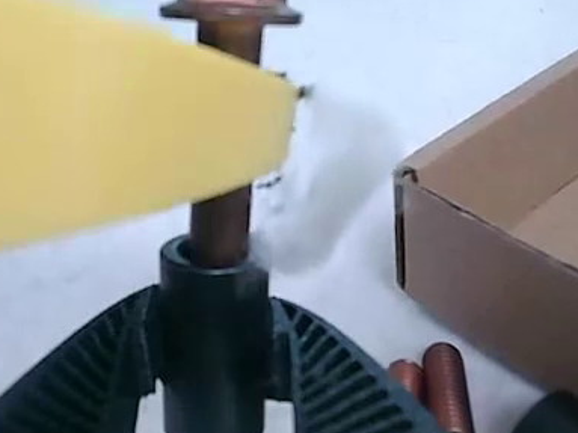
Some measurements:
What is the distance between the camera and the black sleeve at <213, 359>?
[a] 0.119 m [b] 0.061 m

[a] 0.119 m

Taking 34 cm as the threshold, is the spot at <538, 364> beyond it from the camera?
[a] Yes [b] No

[b] No

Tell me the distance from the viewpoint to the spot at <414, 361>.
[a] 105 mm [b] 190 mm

[b] 190 mm

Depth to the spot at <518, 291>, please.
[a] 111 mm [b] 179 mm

[b] 179 mm

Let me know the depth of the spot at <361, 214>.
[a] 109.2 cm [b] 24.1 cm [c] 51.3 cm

[b] 24.1 cm

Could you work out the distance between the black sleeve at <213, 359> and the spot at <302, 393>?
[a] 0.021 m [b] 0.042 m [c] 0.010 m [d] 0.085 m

[a] 0.021 m

